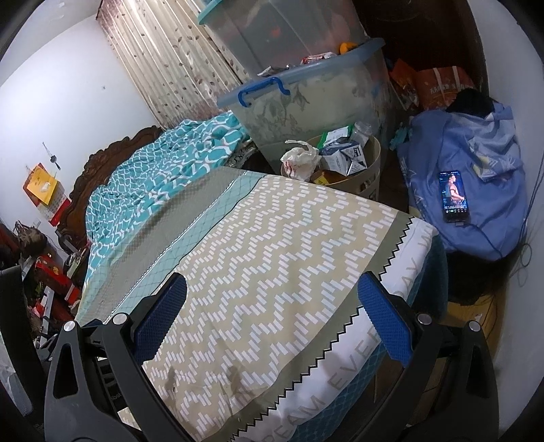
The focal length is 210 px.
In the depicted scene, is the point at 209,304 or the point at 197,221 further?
the point at 197,221

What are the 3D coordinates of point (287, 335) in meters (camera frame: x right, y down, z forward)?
(0.015, 0.112, 0.180)

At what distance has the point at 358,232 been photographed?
22.6cm

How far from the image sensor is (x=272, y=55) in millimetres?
430

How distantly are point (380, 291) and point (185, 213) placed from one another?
50.4 cm

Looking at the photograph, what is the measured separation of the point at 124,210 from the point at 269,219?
1212mm

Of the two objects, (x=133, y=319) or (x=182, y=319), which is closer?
(x=133, y=319)

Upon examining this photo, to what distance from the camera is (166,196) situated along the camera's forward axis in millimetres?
645

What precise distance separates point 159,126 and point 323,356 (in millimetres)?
2738

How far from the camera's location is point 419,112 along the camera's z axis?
0.723 metres

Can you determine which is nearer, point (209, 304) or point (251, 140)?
point (209, 304)

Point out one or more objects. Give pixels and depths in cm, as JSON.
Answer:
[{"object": "full bin", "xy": [369, 169], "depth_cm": 32.0}]

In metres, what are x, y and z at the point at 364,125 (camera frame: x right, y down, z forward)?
(0.191, -0.194, 0.372)

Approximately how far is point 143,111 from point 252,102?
7.455 ft

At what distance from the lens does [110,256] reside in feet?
1.780

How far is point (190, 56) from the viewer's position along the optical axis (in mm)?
1144

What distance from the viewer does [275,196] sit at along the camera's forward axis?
354 millimetres

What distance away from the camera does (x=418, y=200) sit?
437mm
